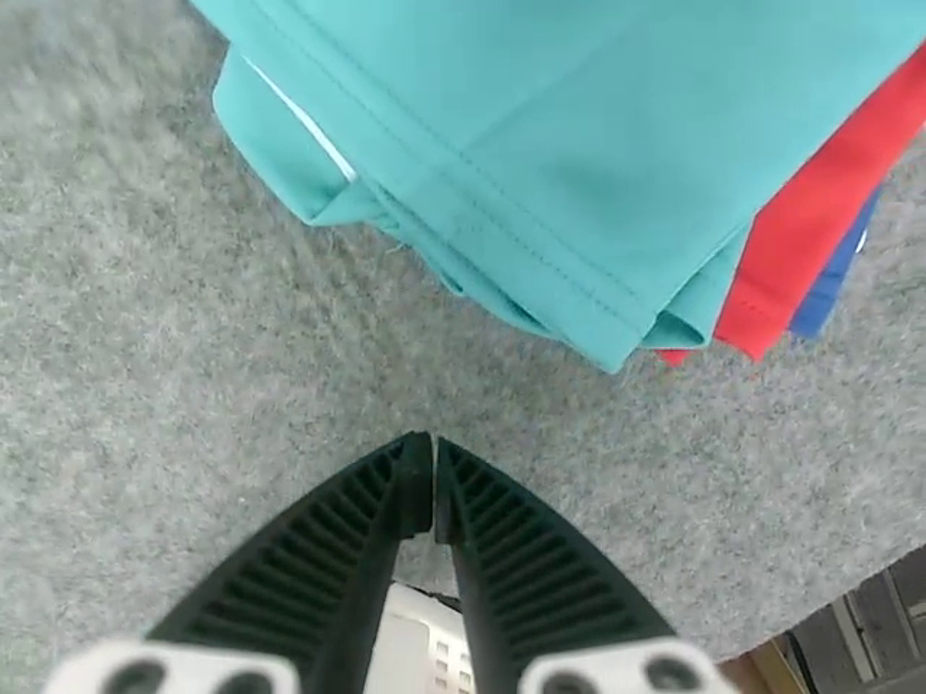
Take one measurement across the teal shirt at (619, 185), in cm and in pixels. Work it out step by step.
True span ≈ 15.9 cm
Edges: (268, 185), (877, 185)
Span in the image = 877 - 268 = 609 px
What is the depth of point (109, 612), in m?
0.269
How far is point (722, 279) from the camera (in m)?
0.163
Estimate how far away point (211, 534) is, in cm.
25.8
